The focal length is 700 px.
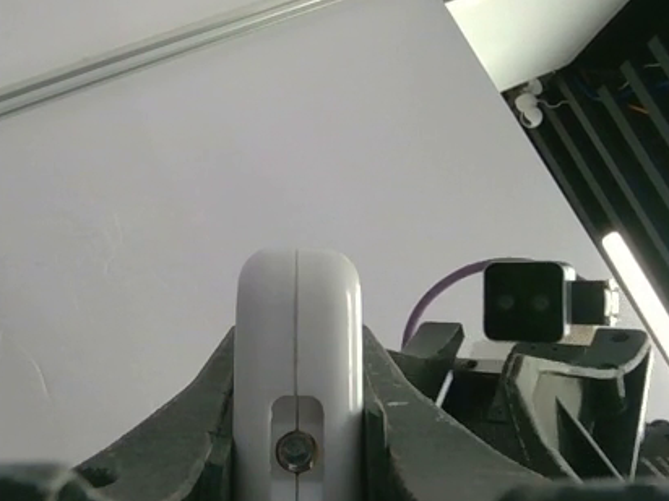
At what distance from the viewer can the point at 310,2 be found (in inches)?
41.39

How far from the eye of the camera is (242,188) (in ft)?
3.144

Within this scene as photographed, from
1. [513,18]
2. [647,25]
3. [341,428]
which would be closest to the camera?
[341,428]

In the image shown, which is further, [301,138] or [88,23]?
[301,138]

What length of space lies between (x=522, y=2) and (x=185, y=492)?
1.844 metres

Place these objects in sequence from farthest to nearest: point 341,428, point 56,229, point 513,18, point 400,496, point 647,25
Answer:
1. point 647,25
2. point 513,18
3. point 56,229
4. point 341,428
5. point 400,496

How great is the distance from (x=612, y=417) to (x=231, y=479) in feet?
0.727

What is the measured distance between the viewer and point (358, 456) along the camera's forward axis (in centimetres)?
9.4

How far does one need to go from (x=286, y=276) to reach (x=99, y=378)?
0.817 m

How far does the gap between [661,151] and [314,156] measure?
1.859m

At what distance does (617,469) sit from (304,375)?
0.692ft

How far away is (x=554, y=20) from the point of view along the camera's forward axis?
6.475ft

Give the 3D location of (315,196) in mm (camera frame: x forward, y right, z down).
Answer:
(973, -27, -74)

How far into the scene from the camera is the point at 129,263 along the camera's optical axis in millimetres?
900

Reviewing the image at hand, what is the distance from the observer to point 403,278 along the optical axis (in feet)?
3.150

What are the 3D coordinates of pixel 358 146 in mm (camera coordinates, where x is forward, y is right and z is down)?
(1006, 32, -149)

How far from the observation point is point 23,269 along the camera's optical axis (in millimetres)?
873

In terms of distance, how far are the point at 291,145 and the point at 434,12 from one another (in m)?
0.326

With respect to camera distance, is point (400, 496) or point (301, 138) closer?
point (400, 496)

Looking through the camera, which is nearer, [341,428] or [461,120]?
[341,428]

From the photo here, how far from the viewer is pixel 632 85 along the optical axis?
2.304 m

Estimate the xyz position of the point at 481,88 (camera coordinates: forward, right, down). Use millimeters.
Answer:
(1068, 221, -246)

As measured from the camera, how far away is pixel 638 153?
243.2 cm
